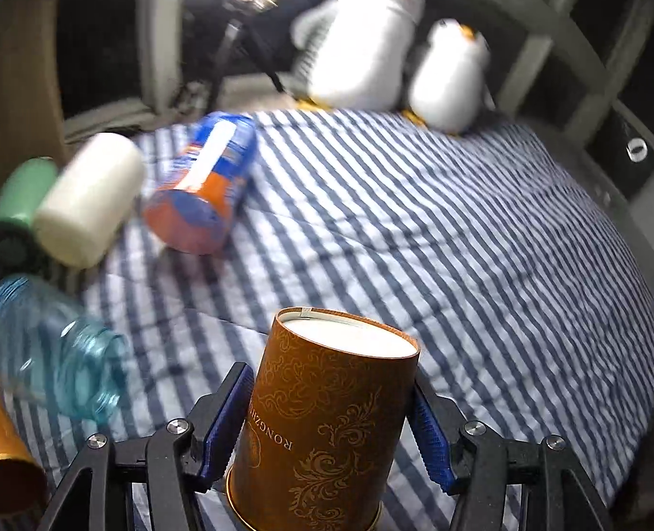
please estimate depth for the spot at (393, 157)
It's 34.9 centimetres away.

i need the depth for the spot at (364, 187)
Around 29.7 centimetres.

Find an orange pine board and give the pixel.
I don't see an orange pine board.

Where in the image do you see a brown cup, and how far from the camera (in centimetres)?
(321, 433), 7.3 centimetres

